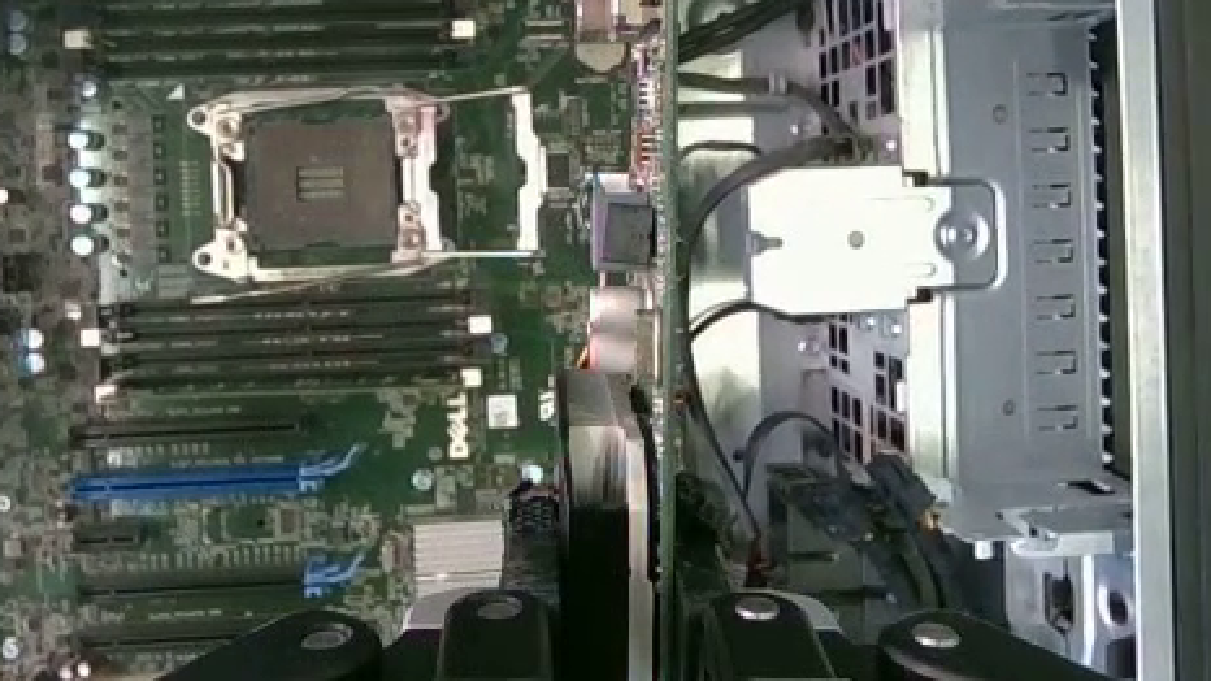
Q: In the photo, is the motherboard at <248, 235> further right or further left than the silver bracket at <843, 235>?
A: left
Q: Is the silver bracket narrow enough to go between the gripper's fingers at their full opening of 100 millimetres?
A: yep
